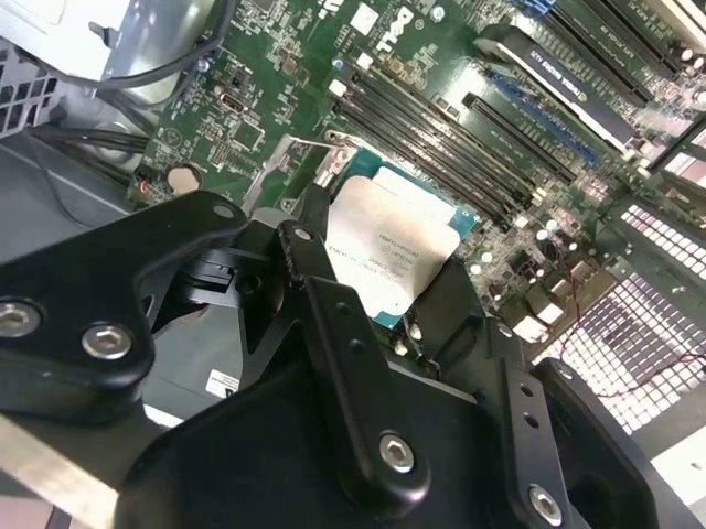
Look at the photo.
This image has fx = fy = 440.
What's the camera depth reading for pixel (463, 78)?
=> About 26.7 centimeters
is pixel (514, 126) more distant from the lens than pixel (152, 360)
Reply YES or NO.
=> YES
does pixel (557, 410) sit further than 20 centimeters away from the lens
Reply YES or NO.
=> NO
